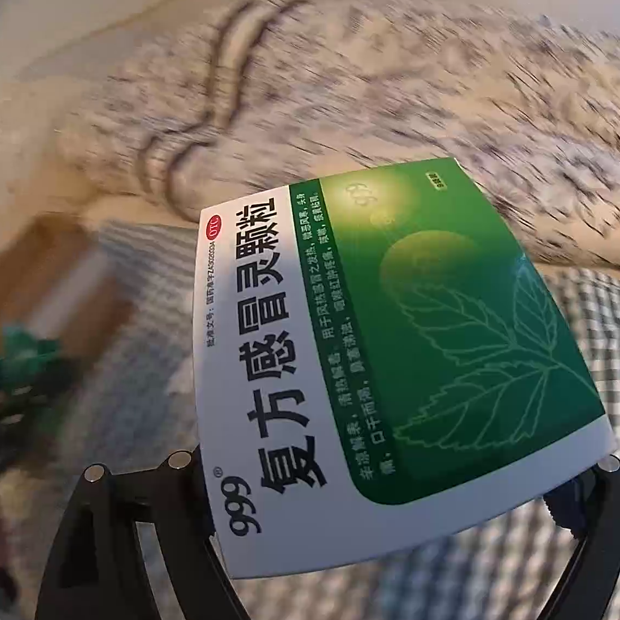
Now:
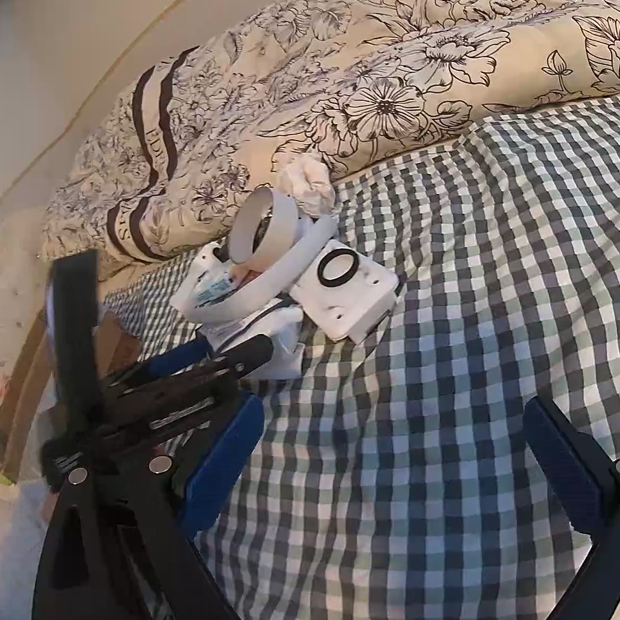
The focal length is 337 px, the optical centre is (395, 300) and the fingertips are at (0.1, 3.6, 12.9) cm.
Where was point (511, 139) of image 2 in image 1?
[603, 312]
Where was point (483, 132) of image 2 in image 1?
[581, 289]
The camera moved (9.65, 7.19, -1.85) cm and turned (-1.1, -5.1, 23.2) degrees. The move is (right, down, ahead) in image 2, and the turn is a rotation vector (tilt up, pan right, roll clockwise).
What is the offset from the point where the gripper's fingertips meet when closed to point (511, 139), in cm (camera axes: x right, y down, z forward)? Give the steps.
Match in image 1: (603, 312)
Lens distortion: too large to triangulate
Depth ≈ 27.0 cm
Right of the camera ≈ 10.7 cm
Down from the camera ≈ -14.7 cm
From the fingertips = (right, down, depth) − fingertips = (10.7, -14.7, 27.0) − (0.1, 3.6, 12.9) = (10.6, -18.3, 14.1) cm
Would closing now pinch that exact spot? no
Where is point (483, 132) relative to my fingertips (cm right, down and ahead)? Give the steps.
Match in image 1: (581, 289)
Lens distortion: too large to triangulate
Depth ≈ 28.6 cm
Right of the camera ≈ 8.5 cm
Down from the camera ≈ -16.2 cm
From the fingertips = (right, down, depth) − fingertips = (8.5, -16.2, 28.6) − (0.1, 3.6, 12.9) = (8.4, -19.8, 15.7) cm
Would closing now pinch that exact spot? no
